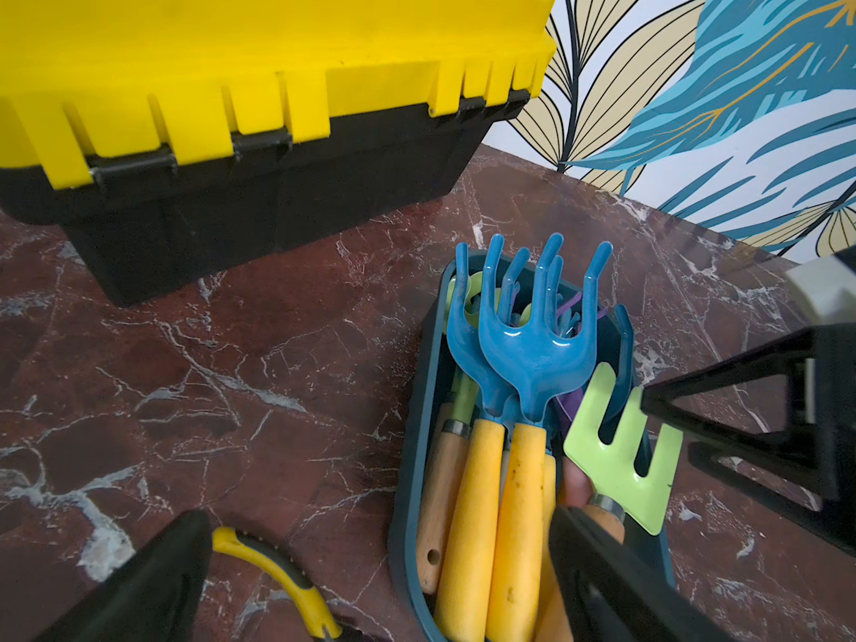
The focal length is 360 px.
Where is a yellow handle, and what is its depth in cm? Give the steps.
Location: (460, 611)
Edge pixels: (450, 528), (495, 534)
Apparent size = √((495 - 450)² + (534 - 528)²) = 45 px
Real size ≈ 2.4 cm
Depth = focal length · real size / apparent size = 360 · 2.4 / 45 = 19.2 cm
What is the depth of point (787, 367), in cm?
16.7
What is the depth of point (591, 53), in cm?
39.3
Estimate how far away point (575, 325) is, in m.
0.267
